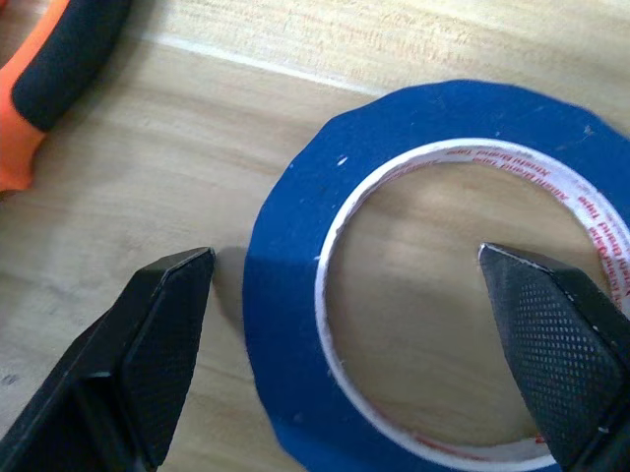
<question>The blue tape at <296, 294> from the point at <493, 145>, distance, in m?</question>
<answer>roughly 0.063 m</answer>
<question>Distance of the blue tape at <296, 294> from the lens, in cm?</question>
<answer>roughly 9.5 cm</answer>
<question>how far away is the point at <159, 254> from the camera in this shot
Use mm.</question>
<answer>roughly 107 mm</answer>
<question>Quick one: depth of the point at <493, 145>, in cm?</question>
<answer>roughly 10.0 cm</answer>
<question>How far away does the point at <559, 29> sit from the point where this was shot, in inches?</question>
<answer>roughly 4.4 in</answer>
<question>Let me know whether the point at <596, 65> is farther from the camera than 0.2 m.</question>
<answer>nope</answer>
